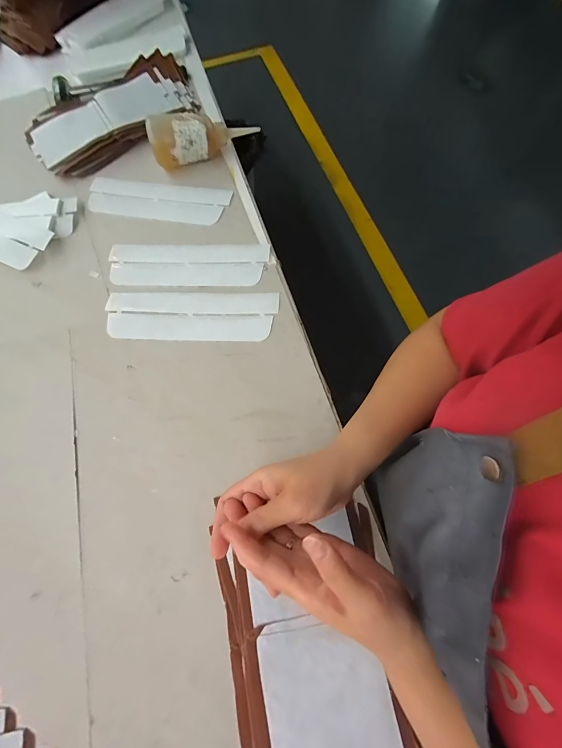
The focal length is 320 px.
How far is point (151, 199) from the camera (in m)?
0.488
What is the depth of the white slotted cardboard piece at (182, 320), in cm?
42.3
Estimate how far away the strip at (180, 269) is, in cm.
44.5
